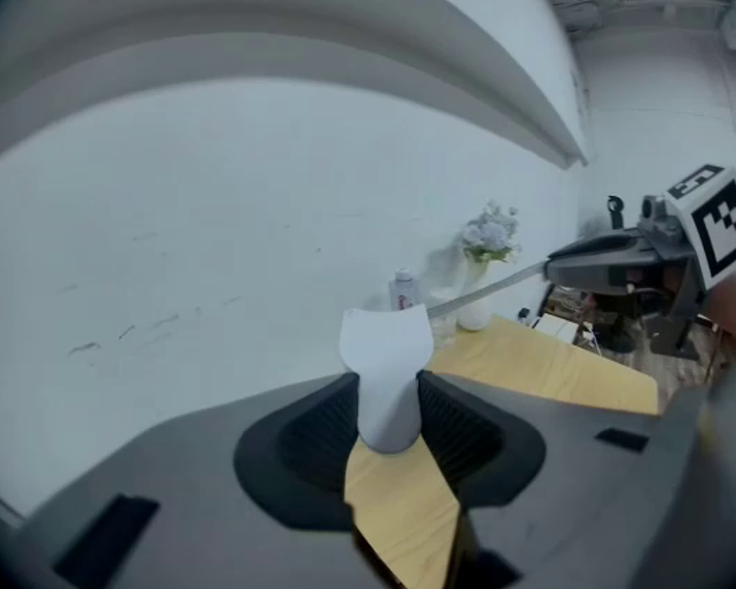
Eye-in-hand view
<question>Tell me how much more distant the point at (553, 209) is than the white plastic tape measure case at pixel (385, 356). Report lengths in millimeters. Return JSON.</question>
<answer>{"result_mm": 993}</answer>
